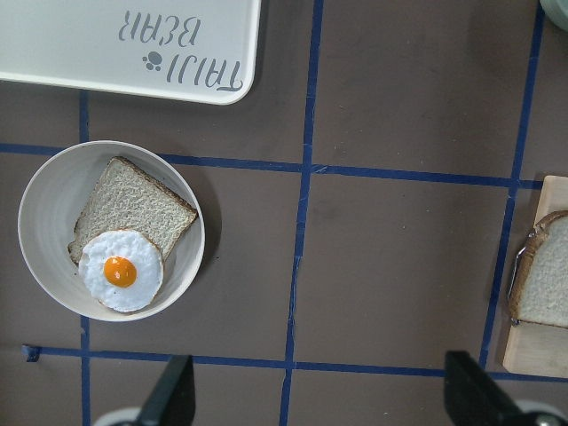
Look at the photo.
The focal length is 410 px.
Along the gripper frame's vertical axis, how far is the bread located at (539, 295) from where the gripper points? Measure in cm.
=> The TCP, moving up or down in the end effector's frame to center on the bread located at (539, 295), needs to go 6.7 cm down.
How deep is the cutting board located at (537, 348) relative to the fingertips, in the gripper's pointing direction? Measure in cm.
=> 31.3 cm ahead.
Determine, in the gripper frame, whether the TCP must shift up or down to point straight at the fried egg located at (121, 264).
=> For pointing at the fried egg located at (121, 264), the required vertical shift in the gripper frame is down.
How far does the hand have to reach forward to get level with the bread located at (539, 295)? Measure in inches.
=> Still 11.7 in.
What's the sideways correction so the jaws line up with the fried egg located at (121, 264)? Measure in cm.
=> Roughly 18.9 cm to the left.
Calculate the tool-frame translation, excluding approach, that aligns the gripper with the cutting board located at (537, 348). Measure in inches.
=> You'd move 11.2 in to the right and 5.4 in down.
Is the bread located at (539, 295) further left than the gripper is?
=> No
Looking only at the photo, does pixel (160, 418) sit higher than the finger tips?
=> No.
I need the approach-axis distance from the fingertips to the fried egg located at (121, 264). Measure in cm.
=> 28.0 cm in the pointing direction.
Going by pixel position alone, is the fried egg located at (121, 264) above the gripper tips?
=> Yes.
